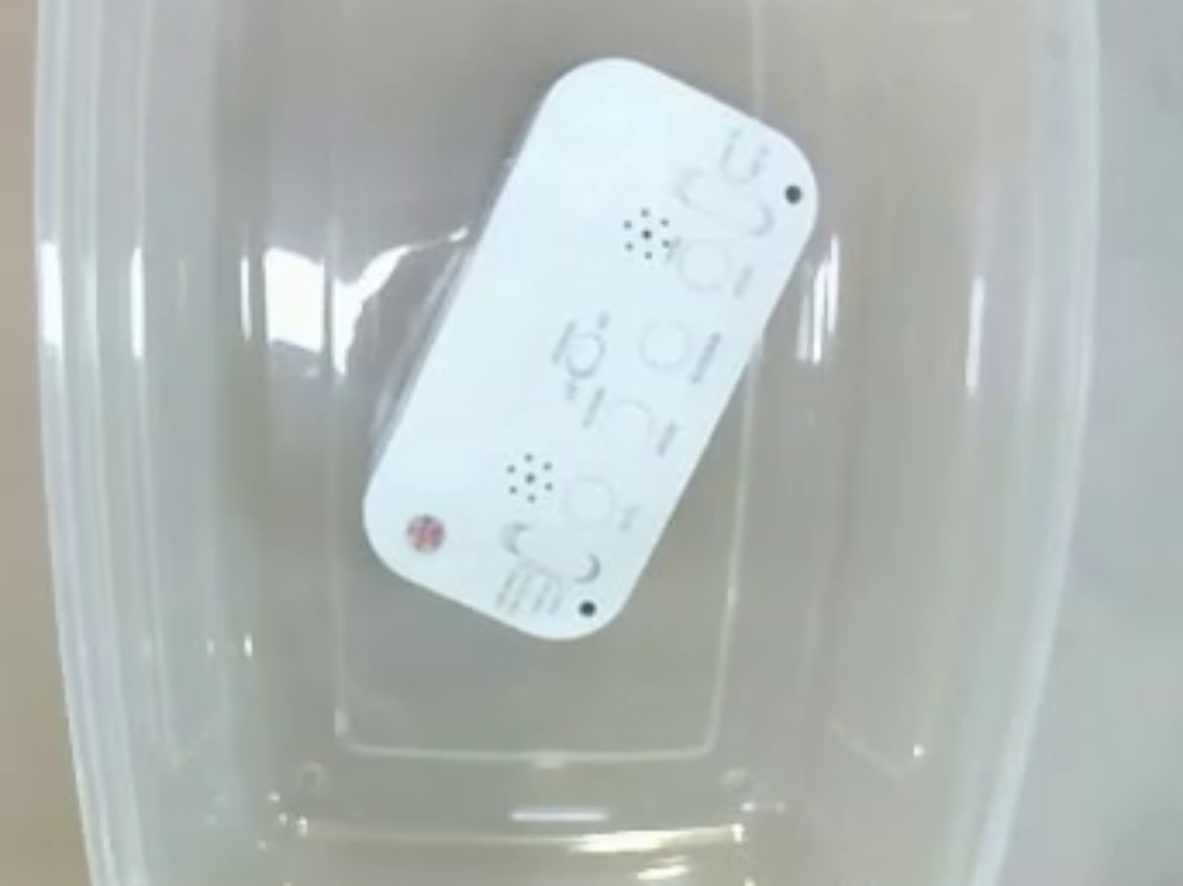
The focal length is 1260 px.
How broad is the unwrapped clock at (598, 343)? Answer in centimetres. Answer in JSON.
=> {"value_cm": 7.0}
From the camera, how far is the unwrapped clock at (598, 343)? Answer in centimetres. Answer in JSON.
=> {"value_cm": 28.7}
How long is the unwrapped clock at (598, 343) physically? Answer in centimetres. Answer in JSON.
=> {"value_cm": 13.5}
